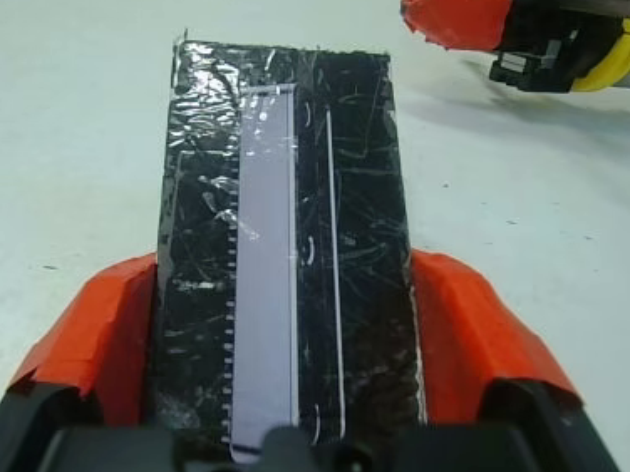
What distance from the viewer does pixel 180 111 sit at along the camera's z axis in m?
0.135

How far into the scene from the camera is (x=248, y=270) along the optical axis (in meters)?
0.114

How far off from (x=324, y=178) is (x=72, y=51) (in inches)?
6.22

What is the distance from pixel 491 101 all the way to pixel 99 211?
0.767ft

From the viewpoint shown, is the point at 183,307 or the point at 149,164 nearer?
the point at 183,307

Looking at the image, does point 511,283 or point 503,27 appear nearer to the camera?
point 511,283

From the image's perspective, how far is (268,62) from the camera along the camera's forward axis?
0.145m

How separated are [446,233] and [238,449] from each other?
0.131 meters

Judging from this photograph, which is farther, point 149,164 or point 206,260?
point 149,164

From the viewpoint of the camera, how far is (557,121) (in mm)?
310

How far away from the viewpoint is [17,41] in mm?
221

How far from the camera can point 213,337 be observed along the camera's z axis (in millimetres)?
105

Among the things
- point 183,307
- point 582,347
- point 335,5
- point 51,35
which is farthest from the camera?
point 335,5

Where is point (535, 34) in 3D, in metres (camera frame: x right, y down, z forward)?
(0.107, -0.097, 0.271)

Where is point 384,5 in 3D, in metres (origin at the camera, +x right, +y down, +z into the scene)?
(0.048, -0.160, 0.389)

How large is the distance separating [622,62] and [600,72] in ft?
0.033

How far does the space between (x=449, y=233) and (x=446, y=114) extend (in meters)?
0.102

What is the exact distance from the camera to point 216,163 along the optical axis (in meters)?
0.128

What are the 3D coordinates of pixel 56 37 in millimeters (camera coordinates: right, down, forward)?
(-114, -86, 231)

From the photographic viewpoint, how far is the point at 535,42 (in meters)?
0.273

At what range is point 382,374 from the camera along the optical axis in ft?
0.343

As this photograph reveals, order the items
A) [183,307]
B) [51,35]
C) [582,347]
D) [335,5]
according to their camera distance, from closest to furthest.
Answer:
[183,307] < [582,347] < [51,35] < [335,5]

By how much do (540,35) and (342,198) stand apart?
0.653 feet
